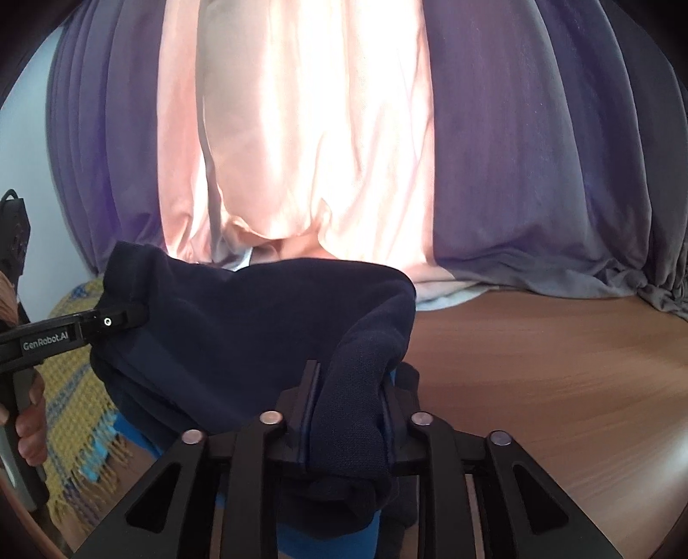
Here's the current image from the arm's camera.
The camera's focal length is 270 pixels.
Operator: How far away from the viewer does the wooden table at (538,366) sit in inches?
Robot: 10.5
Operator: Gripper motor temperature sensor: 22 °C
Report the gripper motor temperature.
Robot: 22 °C
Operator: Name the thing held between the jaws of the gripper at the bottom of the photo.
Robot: a dark navy cloth
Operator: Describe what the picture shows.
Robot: Two grippers, one at the bottom and one at the left with a hand on it, hold a dark navy cloth by a brown wooden surface, with purple and pale pink curtains behind and a yellow fringed fabric at the left.
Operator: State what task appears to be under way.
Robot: handling or folding fabric
